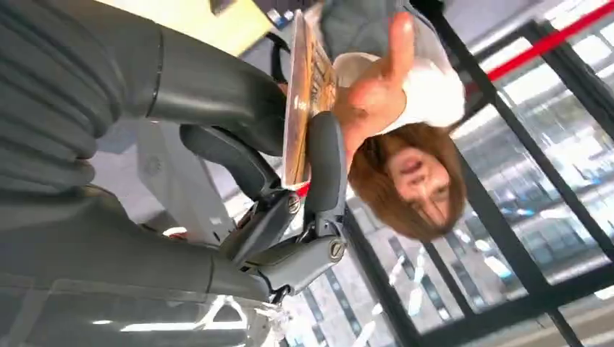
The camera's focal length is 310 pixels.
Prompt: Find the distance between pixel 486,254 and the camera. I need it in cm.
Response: 290.9 centimetres.

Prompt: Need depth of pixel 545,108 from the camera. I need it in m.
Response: 2.834 metres.

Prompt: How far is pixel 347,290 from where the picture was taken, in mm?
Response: 3361 millimetres.

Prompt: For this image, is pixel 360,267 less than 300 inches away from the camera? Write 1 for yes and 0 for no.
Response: 1

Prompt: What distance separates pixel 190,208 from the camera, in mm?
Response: 1265 millimetres.

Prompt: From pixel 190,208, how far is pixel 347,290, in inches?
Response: 99.9 inches.

